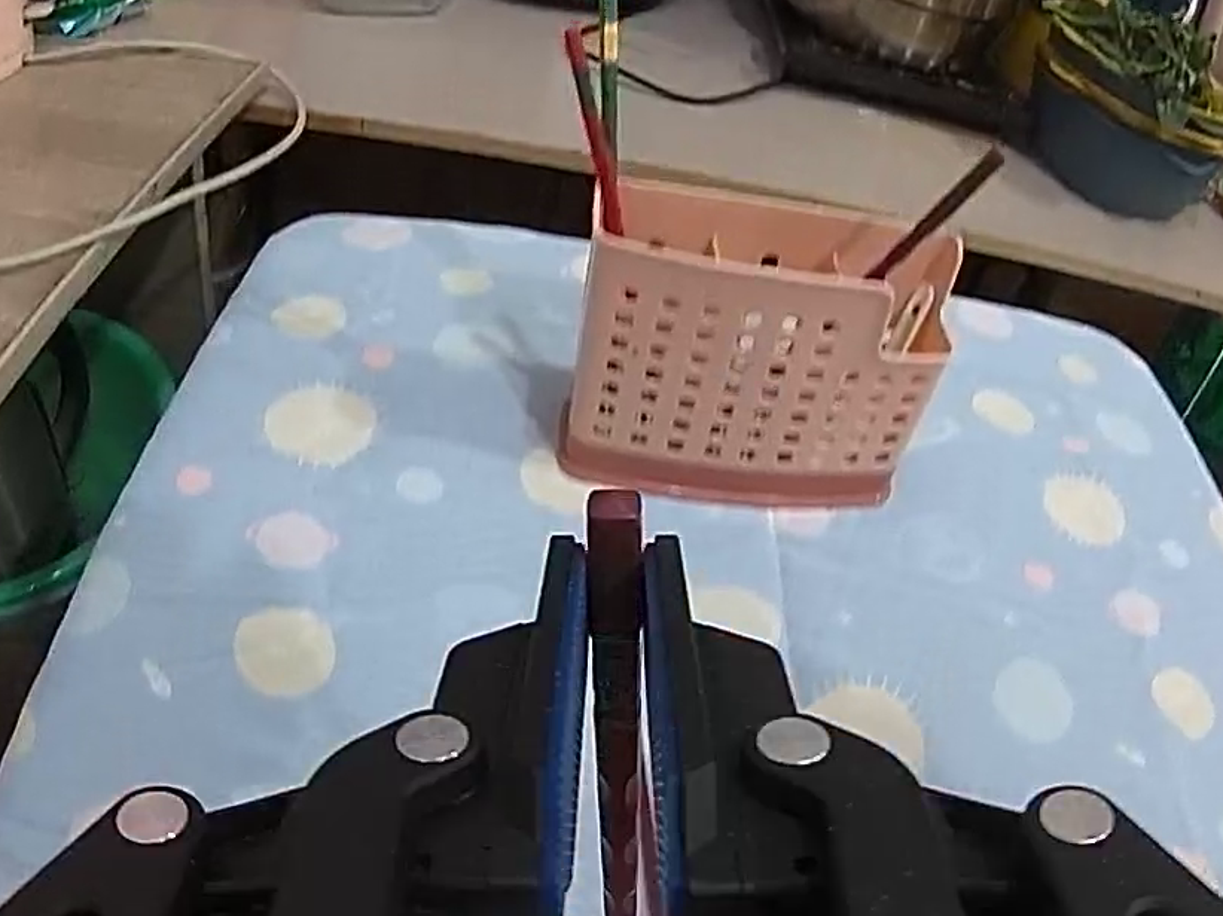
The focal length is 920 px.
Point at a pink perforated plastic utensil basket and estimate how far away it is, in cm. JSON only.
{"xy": [753, 369], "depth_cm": 42.9}
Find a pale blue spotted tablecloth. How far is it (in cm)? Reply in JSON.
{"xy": [344, 533], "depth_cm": 42.3}
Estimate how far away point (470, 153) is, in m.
0.72
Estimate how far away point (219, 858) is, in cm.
6.2
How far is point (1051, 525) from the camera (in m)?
0.50
